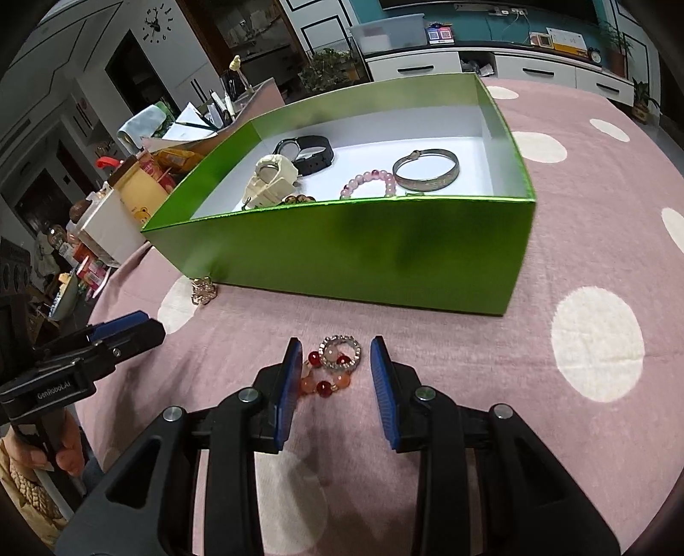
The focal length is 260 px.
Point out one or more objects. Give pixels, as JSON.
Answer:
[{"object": "silver bangle", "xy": [428, 171]}, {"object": "silver beaded ring", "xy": [342, 351]}, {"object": "red bead bracelet", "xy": [327, 381]}, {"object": "pink bead bracelet", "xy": [370, 182]}]

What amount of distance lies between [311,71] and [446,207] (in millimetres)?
2032

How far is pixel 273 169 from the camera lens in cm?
24.6

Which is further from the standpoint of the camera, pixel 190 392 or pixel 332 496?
pixel 190 392

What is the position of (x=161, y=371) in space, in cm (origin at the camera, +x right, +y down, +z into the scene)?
(-15.2, 8.0, 17.8)

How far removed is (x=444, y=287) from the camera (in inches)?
4.43

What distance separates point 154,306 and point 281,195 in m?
0.187

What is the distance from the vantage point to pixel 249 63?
2146 mm

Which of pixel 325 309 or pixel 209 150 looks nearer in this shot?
pixel 325 309

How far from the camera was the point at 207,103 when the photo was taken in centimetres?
45.3

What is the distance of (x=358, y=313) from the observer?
0.151 m

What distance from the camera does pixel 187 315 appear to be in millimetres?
207

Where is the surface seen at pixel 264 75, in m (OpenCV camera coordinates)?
(-0.899, -2.468, 2.423)

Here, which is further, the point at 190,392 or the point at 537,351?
the point at 190,392

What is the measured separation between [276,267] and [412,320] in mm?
82

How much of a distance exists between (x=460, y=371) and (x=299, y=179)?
9.59 inches

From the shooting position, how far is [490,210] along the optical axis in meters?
0.070

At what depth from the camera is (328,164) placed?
0.265 m
